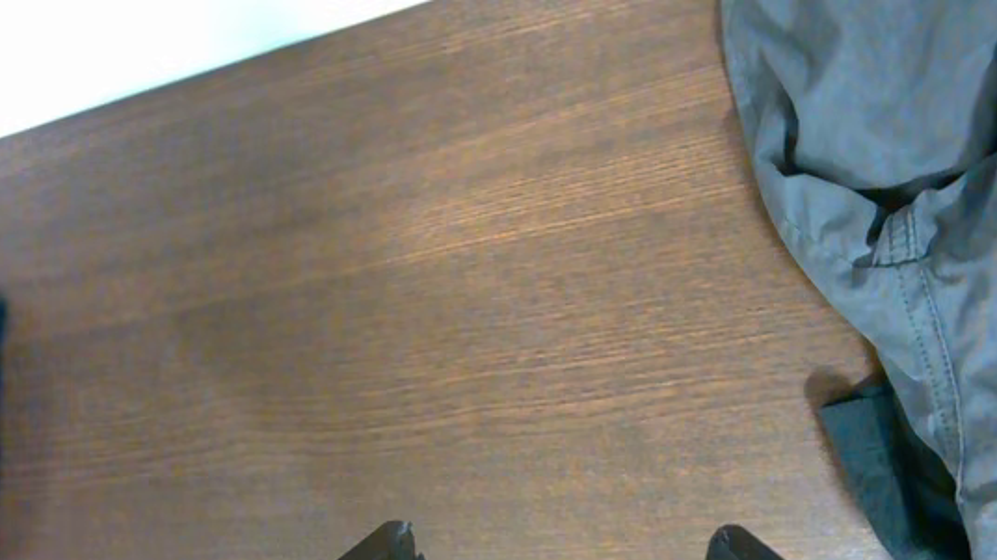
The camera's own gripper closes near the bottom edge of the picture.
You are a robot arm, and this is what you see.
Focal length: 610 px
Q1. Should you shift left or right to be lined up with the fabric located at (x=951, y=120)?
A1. right

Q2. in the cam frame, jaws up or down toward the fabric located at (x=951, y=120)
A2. up

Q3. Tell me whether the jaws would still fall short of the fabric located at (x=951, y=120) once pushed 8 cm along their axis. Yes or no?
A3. Yes.

